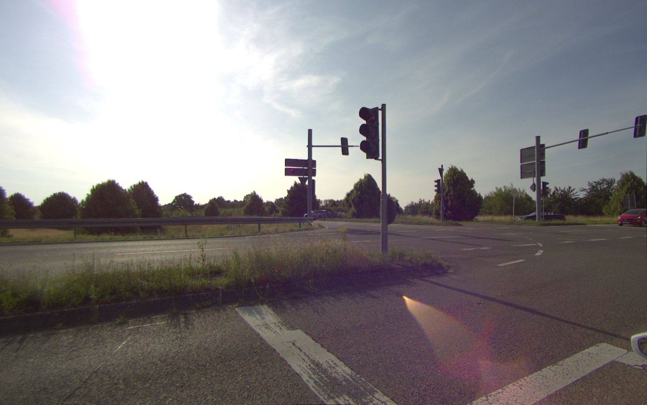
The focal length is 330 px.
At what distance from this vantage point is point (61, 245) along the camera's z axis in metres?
10.3

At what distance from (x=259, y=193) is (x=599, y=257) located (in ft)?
234

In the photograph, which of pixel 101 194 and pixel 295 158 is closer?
pixel 295 158

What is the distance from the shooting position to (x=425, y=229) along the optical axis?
1894cm

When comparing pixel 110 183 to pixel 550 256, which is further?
pixel 110 183

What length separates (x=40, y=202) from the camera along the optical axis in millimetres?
69069

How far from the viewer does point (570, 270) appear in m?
7.57

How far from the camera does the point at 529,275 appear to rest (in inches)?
275

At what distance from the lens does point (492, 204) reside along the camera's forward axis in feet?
205

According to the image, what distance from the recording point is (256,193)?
252 feet

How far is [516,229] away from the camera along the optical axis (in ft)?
64.5

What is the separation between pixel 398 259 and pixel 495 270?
7.04ft

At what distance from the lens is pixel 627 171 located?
53.9m

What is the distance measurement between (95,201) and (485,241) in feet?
129

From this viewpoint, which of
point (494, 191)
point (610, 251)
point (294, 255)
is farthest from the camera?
point (494, 191)

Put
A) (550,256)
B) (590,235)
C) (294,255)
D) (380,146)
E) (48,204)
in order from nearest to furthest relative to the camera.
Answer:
(294,255), (380,146), (550,256), (590,235), (48,204)

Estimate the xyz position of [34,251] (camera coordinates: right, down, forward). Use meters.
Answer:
(-8.08, 1.24, 9.18)

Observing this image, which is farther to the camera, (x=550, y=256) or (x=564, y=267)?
(x=550, y=256)

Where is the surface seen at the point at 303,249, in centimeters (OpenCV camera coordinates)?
(-46, 87, 670)

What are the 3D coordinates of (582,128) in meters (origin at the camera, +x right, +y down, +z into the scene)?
(19.85, -5.65, 25.66)

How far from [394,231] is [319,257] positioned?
11230 mm

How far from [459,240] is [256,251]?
390 inches

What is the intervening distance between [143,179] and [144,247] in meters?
51.9
